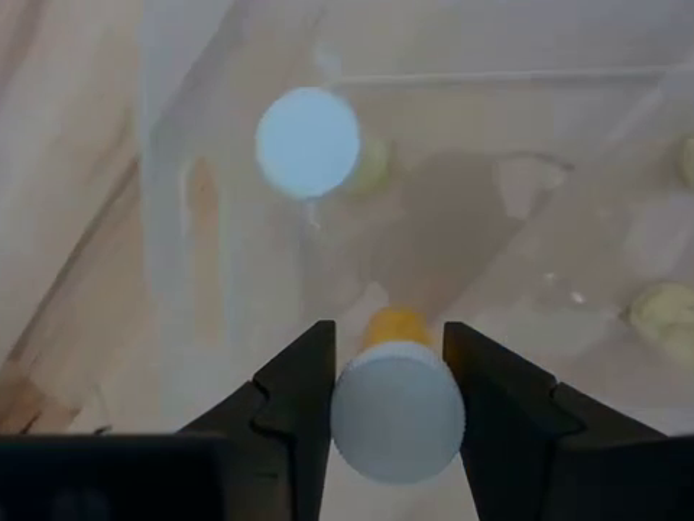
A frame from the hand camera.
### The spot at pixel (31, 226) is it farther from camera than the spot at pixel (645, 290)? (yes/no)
Yes

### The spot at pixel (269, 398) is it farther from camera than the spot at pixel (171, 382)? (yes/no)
No

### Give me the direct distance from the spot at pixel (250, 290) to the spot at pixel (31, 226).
Approx. 11 cm

